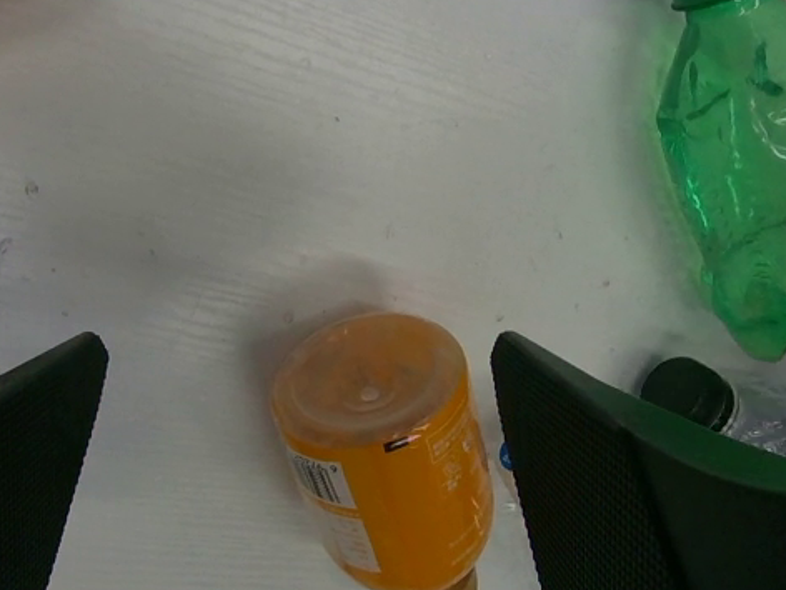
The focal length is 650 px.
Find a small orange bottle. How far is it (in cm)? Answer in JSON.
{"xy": [385, 454], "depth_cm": 17.5}
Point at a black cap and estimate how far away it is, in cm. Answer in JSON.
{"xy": [690, 389], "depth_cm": 25.7}
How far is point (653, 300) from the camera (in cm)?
27.6
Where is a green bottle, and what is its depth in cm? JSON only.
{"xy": [765, 185], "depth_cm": 22.1}
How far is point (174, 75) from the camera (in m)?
0.196
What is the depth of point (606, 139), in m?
0.248
